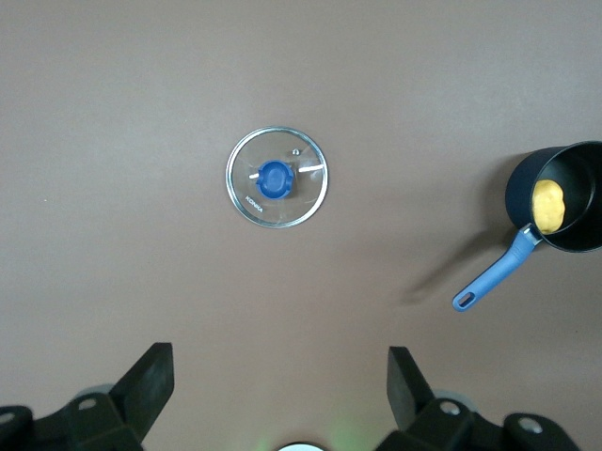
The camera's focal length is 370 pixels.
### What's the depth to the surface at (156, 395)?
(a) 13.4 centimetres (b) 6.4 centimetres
a

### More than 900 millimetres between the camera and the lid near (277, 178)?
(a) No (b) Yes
a

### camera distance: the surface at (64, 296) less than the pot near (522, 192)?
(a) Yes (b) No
b

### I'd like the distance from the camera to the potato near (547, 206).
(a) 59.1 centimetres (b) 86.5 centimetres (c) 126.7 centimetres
a

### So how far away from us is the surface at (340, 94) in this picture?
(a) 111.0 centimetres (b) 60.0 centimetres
b

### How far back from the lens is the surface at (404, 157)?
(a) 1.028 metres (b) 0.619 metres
b

